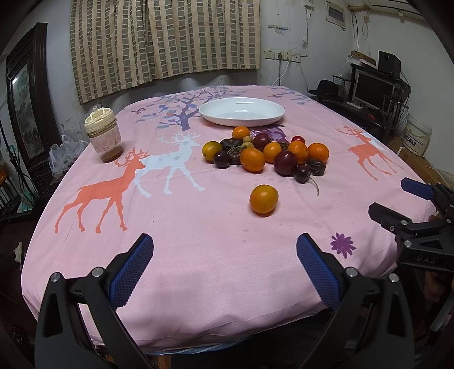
The physical width of the round orange citrus fruit at [264, 197] comes out to 0.035m.
From the white plate at [234, 111] to the round orange citrus fruit at [264, 197] it is 0.408m.
Of the white plate and the round orange citrus fruit at [264, 197], the camera is farther from the white plate.
